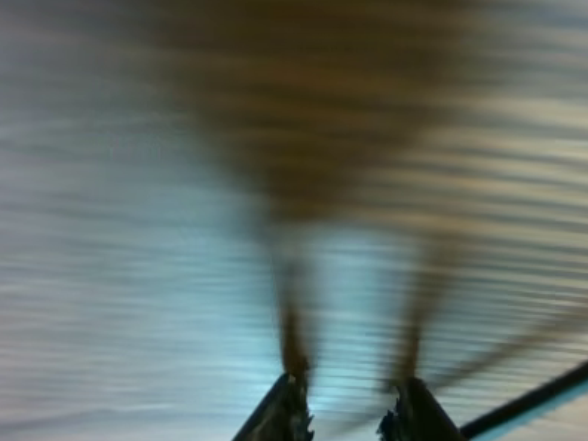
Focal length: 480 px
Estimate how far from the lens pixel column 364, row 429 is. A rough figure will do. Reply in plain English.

Pixel column 364, row 429 sits about 11 cm away.

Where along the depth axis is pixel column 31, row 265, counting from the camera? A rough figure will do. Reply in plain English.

It's 9 cm away.

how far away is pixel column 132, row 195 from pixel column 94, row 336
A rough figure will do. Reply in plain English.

approx 3 cm

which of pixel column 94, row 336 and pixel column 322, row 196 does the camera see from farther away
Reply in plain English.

The more distant is pixel column 94, row 336.

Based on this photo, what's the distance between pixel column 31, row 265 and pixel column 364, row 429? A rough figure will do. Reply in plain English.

My estimate is 8 cm.

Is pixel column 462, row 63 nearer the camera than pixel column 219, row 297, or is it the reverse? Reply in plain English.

Should be pixel column 462, row 63.

